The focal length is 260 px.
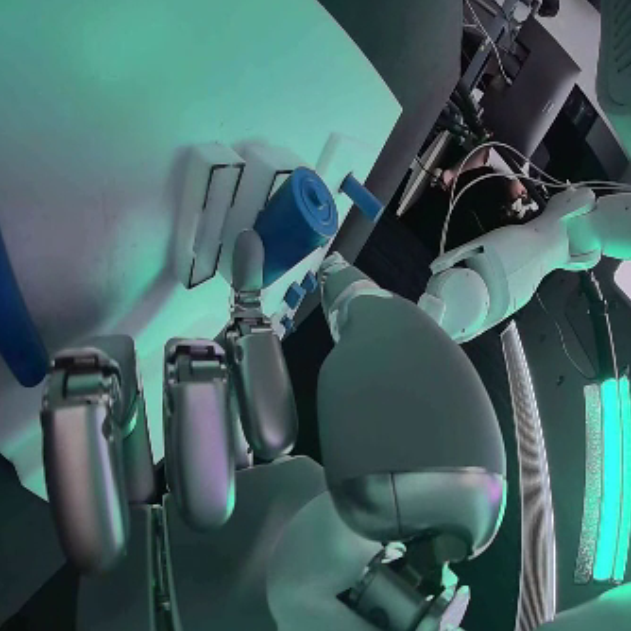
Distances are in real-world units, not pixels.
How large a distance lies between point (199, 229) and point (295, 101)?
0.076 meters

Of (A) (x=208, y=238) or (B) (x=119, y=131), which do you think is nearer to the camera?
(B) (x=119, y=131)

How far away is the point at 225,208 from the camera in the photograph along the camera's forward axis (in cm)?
10.6

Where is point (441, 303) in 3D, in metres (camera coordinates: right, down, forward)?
(0.164, -0.013, 0.311)

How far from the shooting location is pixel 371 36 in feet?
0.437

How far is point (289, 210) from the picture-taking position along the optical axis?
0.110m

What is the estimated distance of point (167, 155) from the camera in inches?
3.02

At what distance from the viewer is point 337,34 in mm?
107

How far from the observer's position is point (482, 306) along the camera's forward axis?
1.002ft

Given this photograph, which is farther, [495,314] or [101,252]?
[495,314]

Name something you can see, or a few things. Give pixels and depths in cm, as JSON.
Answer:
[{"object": "short blue cylinder", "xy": [295, 221], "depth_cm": 11.1}]

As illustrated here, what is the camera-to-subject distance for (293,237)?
0.379ft

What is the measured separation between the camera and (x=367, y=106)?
18.8 centimetres

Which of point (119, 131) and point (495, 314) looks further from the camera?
point (495, 314)

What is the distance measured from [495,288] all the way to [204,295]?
37.1cm

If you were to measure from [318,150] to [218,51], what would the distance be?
0.359 ft

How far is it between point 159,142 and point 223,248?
58 mm

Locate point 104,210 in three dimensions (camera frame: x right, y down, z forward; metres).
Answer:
(-0.072, -0.029, 0.066)
